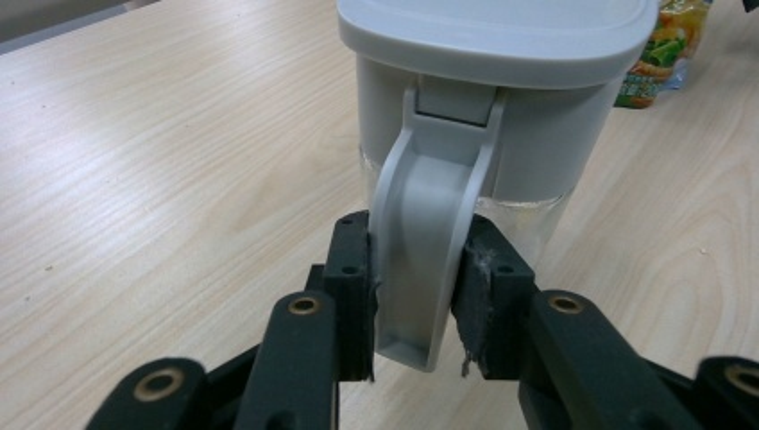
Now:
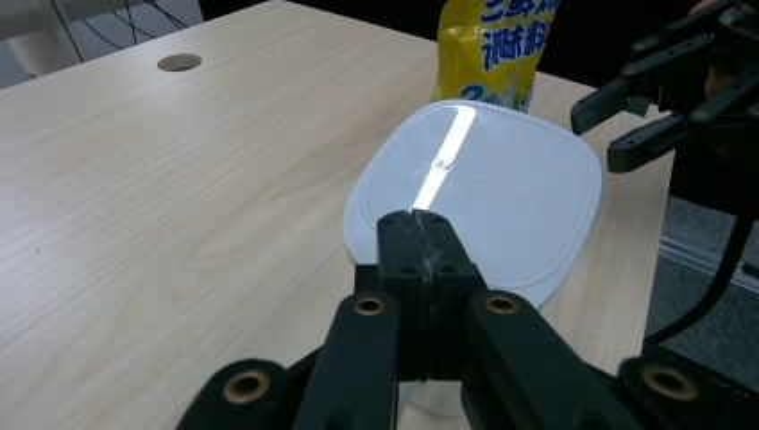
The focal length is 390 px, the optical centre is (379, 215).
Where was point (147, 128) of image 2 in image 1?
[271, 33]
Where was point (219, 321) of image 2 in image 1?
[364, 190]
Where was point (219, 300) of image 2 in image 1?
[361, 172]
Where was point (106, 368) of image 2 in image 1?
[259, 222]
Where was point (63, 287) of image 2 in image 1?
[211, 156]
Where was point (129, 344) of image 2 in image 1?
[278, 205]
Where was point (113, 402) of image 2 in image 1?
[269, 250]
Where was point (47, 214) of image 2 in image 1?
[190, 99]
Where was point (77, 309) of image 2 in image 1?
[226, 174]
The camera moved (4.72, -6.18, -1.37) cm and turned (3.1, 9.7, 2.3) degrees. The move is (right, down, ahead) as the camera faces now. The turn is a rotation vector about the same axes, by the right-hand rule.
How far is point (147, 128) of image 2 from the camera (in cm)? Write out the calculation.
Same point in image 1: (271, 33)
Lens distortion: small
With the camera's turn undone = (271, 33) rotated by (-3.1, -9.7, -2.3) degrees = (192, 53)
Disparity in y = 53 - 128 = -75 px
Pixels from centre = 53 - 215 = -162 px
Depth = (focal length × move down - pixels from centre × move ahead) / disparity = (390 × (-6.18) - (-162) × (-1.37)) / (-75) = (-2410.2 - 221.94) / (-75) = -2632.14 / (-75) = 35.1 cm
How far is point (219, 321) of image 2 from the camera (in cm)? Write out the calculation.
Same point in image 1: (364, 190)
Lens distortion: small
With the camera's turn undone = (364, 190) rotated by (-3.1, -9.7, -2.3) degrees = (296, 213)
Disparity in y = 213 - 321 = -108 px
Pixels from centre = 213 - 215 = -2 px
Depth = (focal length × move down - pixels from centre × move ahead) / disparity = (390 × (-6.18) - (-2) × (-1.37)) / (-108) = (-2410.2 - 2.74) / (-108) = -2412.94 / (-108) = 22.3 cm
